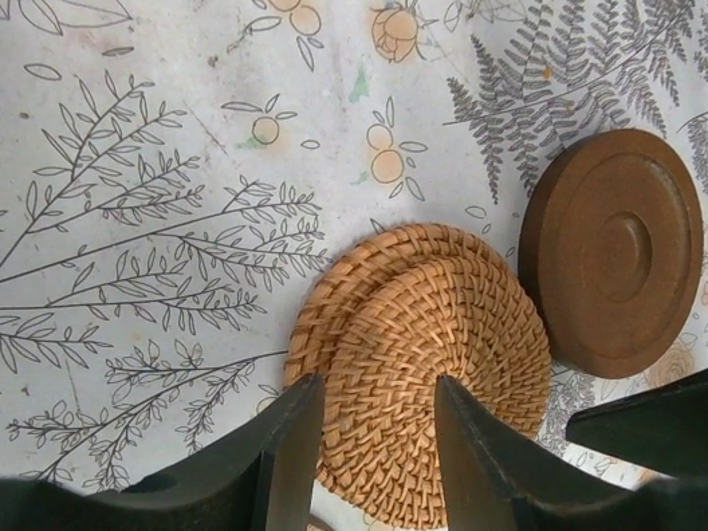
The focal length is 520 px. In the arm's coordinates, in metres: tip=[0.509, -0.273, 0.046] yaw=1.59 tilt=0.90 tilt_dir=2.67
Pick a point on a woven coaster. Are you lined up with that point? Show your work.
Woven coaster: pixel (456, 317)
Going straight down, the gripper lands at: (347, 371)
Gap right in the image: about 0.042 m
Gap up in the image: about 0.015 m
Image right, in the arm's axes = (cos(yaw), sin(yaw)) = (cos(1.59), sin(1.59)) = (-0.019, 1.000)
Image up, in the arm's axes = (-sin(yaw), cos(yaw)) = (-1.000, -0.019)
Move = gap right * image right + gap up * image up = 0.042 * (-0.019, 1.000) + 0.015 * (-1.000, -0.019) = (-0.016, 0.042) m
New position = tip + move = (0.509, -0.273) + (-0.016, 0.042) = (0.493, -0.231) m
Length of the move = sqrt((-0.016)^2 + 0.042^2) = 0.045 m
Lined up (within 0.02 m)? 0.045 >= 0.02, so no
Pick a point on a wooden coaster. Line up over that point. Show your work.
Wooden coaster: pixel (610, 236)
Going straight down, the gripper lands at: (347, 371)
Gap right in the image: about 0.132 m
Gap up in the image: about 0.045 m
Image right, in the arm's axes = (cos(yaw), sin(yaw)) = (cos(1.59), sin(1.59)) = (-0.019, 1.000)
Image up, in the arm's axes = (-sin(yaw), cos(yaw)) = (-1.000, -0.019)
Move = gap right * image right + gap up * image up = 0.132 * (-0.019, 1.000) + 0.045 * (-1.000, -0.019) = (-0.048, 0.131) m
New position = tip + move = (0.509, -0.273) + (-0.048, 0.131) = (0.461, -0.142) m
Length of the move = sqrt((-0.048)^2 + 0.131^2) = 0.140 m
Lined up before moving (within 0.02 m)? 0.140 >= 0.02, so no
